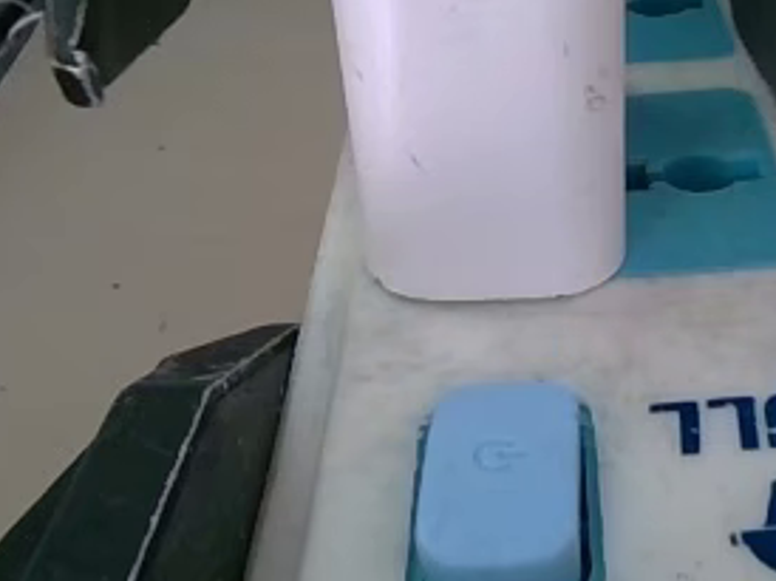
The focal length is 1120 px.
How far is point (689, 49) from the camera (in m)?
0.124
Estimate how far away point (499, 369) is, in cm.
8.9
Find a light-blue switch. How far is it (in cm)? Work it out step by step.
Position in the image: (499, 508)
Edge pixels: (417, 497), (582, 497)
Span in the image = 582 − 417 = 165 px
Actual span ≈ 1.1 cm
Distance from the camera = focal length × actual span ÷ span in the image = 1120 × 1.1 ÷ 165 = 7.5 cm
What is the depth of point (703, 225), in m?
0.102
